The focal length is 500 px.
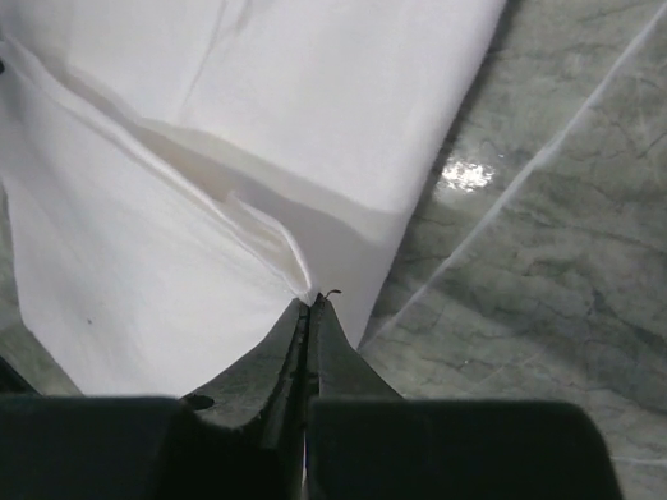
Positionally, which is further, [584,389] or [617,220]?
[584,389]

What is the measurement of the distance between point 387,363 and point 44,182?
21.6 cm

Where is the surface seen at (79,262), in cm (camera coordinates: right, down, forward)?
(-14.6, 0.7, 28.7)

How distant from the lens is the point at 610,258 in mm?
128

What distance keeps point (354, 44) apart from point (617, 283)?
96 mm

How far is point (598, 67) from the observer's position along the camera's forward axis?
0.115 meters

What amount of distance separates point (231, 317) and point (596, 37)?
16.7 cm

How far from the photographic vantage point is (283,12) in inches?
6.01

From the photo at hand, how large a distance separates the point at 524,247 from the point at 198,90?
0.127 meters

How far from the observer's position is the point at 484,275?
15.0 centimetres

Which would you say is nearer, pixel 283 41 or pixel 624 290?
pixel 624 290

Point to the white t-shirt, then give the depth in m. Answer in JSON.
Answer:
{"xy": [166, 174], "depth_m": 0.209}

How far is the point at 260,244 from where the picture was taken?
0.188 metres

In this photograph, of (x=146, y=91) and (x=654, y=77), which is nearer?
(x=654, y=77)

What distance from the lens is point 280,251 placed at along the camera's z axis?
182 millimetres

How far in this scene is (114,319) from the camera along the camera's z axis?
0.941 ft

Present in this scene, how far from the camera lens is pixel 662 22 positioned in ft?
0.345

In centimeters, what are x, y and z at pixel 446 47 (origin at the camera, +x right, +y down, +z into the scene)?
(2.9, -5.2, 12.9)
